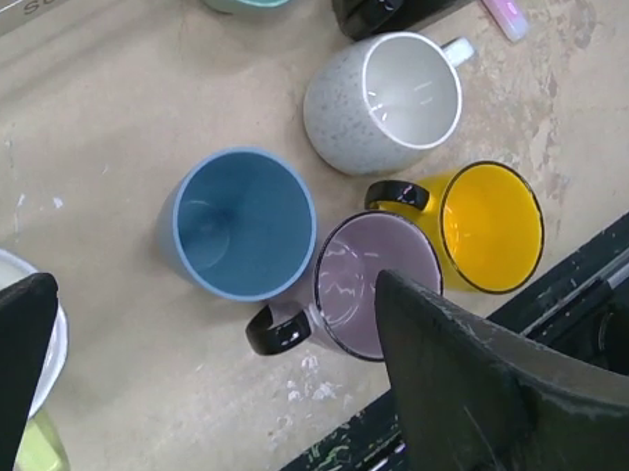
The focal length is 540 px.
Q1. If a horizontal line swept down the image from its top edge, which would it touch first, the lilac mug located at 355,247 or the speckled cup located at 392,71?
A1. The speckled cup.

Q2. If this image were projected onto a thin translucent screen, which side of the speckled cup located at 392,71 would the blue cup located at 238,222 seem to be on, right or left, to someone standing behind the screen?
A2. Right.

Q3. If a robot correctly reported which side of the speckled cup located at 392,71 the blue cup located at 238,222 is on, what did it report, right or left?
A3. Left.

